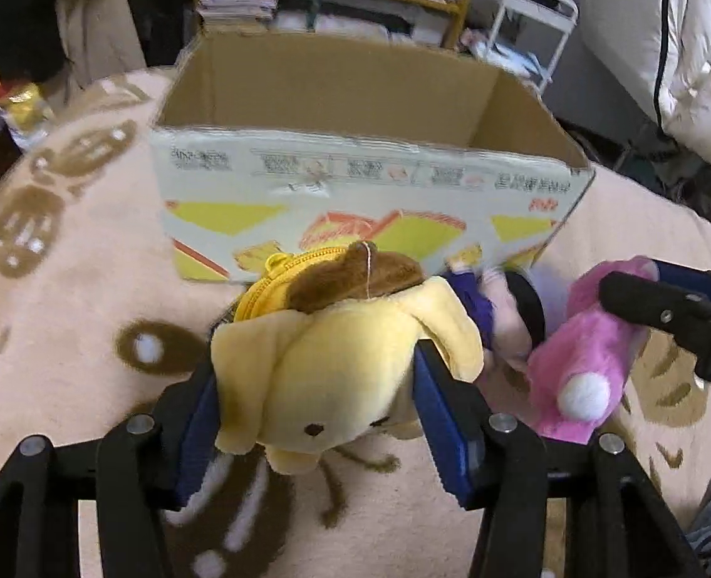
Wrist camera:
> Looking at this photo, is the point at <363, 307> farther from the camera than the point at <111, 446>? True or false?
true
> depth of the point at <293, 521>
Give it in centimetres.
Somewhere near 17.9 cm.
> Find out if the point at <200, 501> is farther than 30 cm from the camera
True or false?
false
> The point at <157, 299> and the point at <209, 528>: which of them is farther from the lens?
I'd go with the point at <157, 299>.
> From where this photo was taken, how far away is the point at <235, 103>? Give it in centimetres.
I'd say 26.9 cm.
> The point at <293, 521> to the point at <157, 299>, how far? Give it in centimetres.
Close to 15.5 cm.
